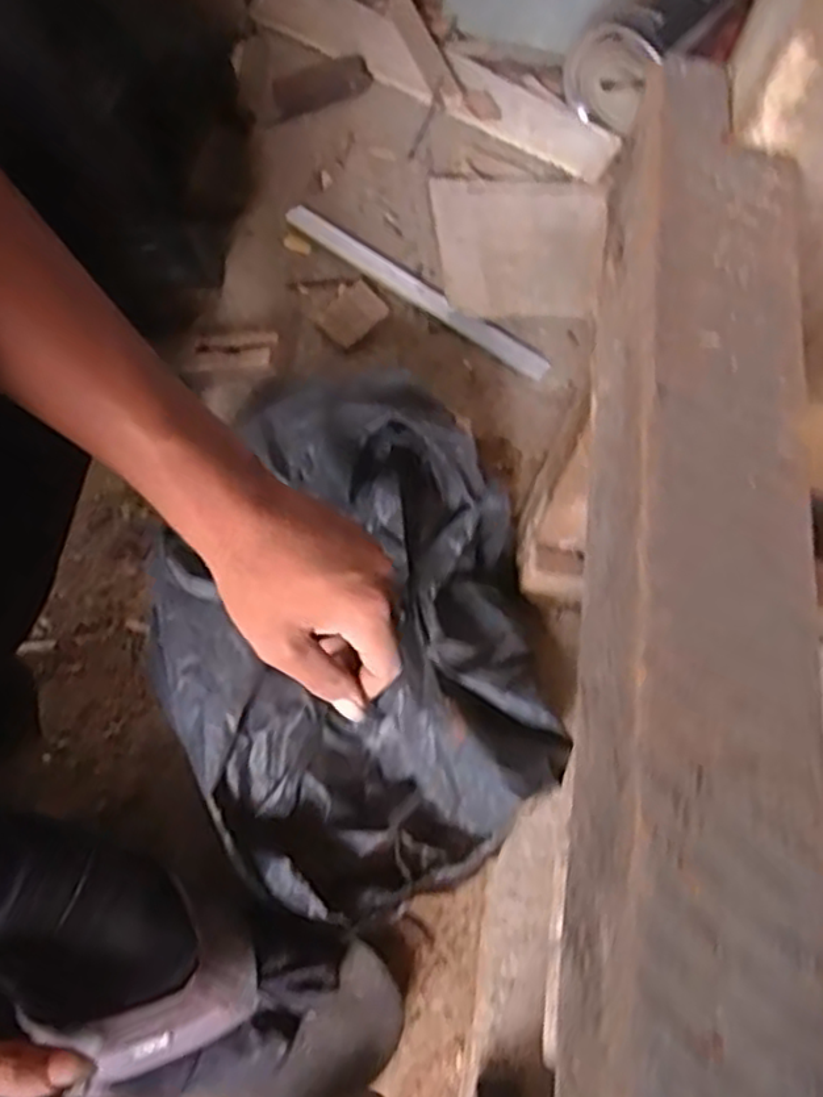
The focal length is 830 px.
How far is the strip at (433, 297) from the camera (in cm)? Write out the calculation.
Edge pixels: (288, 211), (546, 374)
Real size ≈ 23.8 cm
Size in the image = sqrt((546 - 288)^2 + (374 - 211)^2) = 305 px
Depth = focal length * real size / size in the image = 830 * 23.8 / 305 = 64.8 cm
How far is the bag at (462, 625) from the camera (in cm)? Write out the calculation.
Edge pixels: (358, 377), (358, 933)
Real size ≈ 33.3 cm
Size in the image = 933 - 377 = 556 px
Depth = focal length * real size / size in the image = 830 * 33.3 / 556 = 49.7 cm
